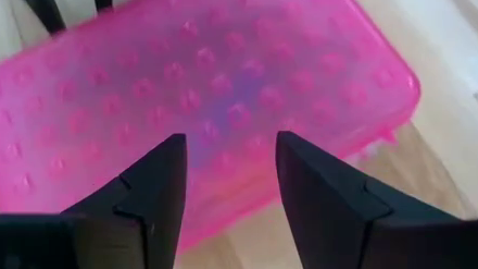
- Relative to the gripper, how far over to the left or right is the pink studded lid at [246, 53]? [centimetres]
- right by 1.2 centimetres
- How far ahead of the fingertips, along the approach axis, is the pink studded lid at [246, 53]?
1. 4.9 centimetres
2. 10.7 centimetres
3. 3.3 centimetres
4. 7.2 centimetres
- 4
- As the gripper's camera sees it, which way, up or down, to aim at the pink studded lid at [246, 53]?
1. down
2. up
- 2
